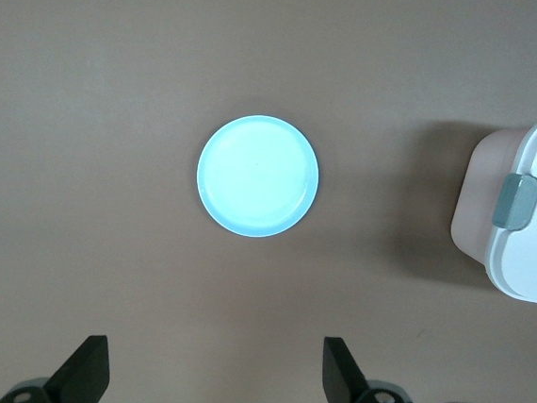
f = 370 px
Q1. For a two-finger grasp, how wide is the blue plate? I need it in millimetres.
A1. 185 millimeters.

